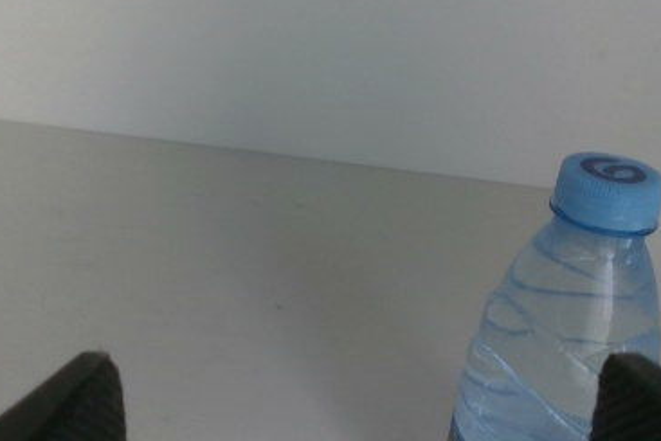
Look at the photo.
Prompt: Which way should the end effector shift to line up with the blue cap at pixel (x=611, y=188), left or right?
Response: right

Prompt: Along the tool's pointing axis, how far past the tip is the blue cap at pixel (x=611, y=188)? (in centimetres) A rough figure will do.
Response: 12

